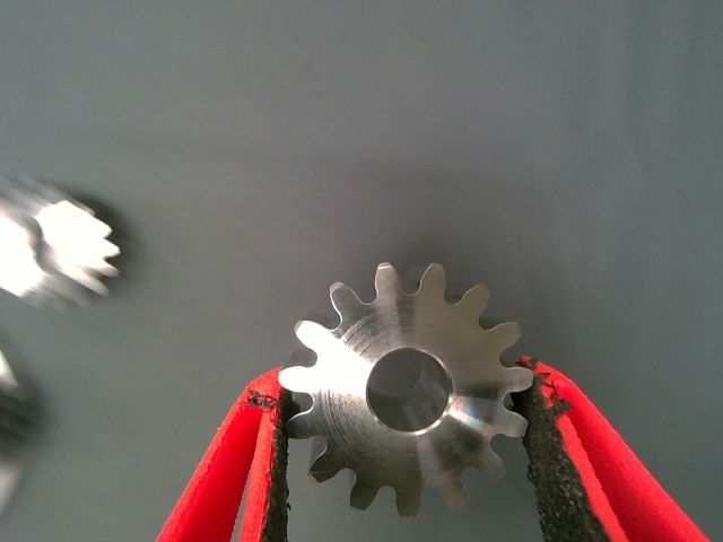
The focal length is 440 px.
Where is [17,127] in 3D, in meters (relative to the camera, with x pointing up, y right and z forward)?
(0.057, -0.144, 0.176)

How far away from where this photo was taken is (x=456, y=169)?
0.203 meters

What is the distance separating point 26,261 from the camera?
17.3cm

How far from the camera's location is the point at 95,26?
175 mm

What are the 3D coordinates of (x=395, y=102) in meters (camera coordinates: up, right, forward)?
(0.074, 0.012, 0.196)

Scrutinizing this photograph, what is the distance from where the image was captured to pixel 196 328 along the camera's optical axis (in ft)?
0.629

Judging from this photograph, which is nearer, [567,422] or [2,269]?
[567,422]

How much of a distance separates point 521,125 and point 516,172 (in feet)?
0.071

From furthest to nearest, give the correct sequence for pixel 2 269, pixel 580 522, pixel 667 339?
pixel 667 339 > pixel 2 269 > pixel 580 522

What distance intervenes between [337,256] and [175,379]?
90 mm

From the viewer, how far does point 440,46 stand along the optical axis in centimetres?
19.6

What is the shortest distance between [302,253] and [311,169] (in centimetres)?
3.7

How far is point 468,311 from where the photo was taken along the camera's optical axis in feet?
0.268

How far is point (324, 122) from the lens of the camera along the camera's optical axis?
0.629 feet

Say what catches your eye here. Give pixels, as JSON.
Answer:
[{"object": "larger gear", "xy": [404, 390]}]

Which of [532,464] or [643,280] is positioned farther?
[643,280]

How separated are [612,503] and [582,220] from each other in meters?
0.171

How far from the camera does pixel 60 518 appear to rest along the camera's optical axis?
18.6 centimetres
